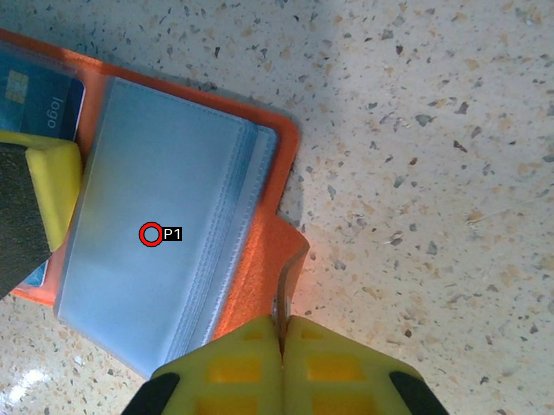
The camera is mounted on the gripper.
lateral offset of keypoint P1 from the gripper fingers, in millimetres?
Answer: 46mm left to line up with keypoint P1.
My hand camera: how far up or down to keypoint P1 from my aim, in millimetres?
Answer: That's 12mm up, gripper frame.
